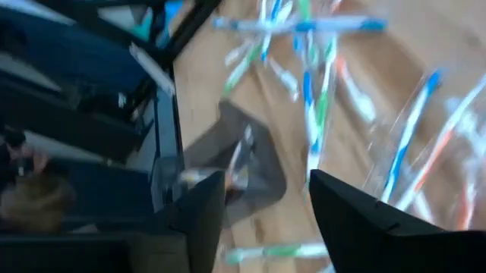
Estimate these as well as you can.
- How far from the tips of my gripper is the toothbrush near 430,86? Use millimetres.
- Approx. 213 millimeters
